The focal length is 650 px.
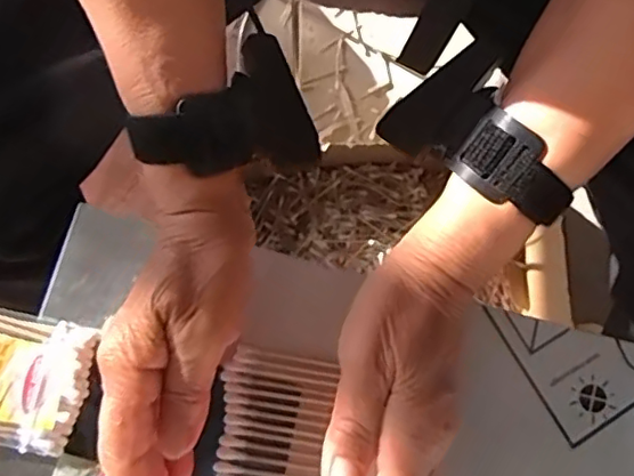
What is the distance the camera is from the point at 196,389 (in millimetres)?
283

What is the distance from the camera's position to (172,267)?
11.00 inches

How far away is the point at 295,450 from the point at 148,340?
0.112 metres

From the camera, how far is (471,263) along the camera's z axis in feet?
0.955

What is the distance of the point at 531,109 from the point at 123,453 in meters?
0.224

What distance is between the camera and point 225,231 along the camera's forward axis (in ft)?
0.951

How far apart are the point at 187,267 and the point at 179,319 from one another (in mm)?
22

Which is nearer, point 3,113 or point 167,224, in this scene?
point 167,224

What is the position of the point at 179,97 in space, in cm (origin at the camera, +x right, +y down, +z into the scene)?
(-6.0, -6.2, 27.7)

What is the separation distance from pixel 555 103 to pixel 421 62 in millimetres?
182

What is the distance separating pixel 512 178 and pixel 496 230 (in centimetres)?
2.5

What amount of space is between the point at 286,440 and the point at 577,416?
5.96 inches

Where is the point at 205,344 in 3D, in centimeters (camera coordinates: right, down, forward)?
(-4.6, 4.3, 27.7)

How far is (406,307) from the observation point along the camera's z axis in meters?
0.286

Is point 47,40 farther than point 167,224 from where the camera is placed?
Yes

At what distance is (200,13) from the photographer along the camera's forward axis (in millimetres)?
274

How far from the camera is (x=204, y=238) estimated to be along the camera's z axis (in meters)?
0.287

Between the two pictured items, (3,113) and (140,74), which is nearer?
(140,74)

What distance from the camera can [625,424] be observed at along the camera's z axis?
344mm

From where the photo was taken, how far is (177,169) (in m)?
0.286

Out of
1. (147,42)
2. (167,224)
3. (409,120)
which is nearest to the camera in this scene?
(147,42)

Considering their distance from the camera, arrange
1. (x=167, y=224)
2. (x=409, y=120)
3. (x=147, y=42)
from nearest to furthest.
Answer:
(x=147, y=42) < (x=167, y=224) < (x=409, y=120)

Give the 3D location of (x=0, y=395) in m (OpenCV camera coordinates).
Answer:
(-0.156, 0.076, 0.329)
